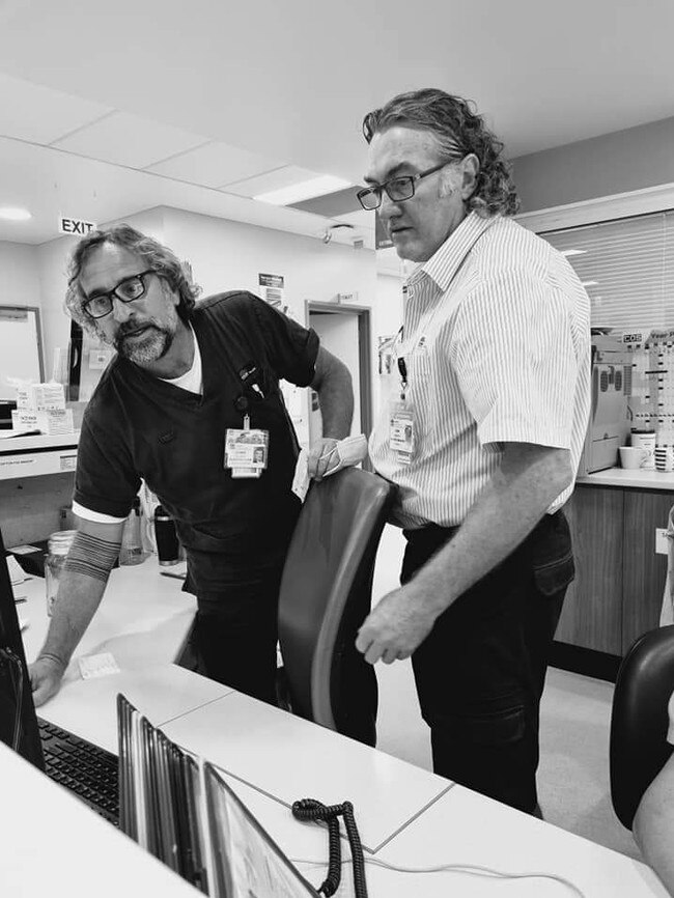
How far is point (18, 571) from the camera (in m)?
2.15
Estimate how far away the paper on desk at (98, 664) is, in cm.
144.4
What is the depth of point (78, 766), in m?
1.04
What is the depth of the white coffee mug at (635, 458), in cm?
324.0
